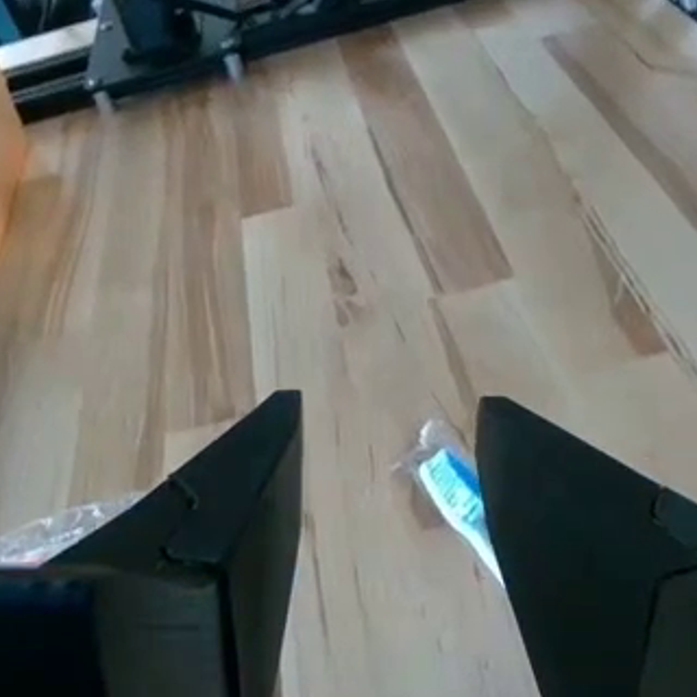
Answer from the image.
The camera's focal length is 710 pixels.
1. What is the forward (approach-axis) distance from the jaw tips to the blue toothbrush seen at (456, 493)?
0.119 m
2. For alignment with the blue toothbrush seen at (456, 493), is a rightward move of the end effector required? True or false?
True
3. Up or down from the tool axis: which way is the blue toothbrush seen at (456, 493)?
Down
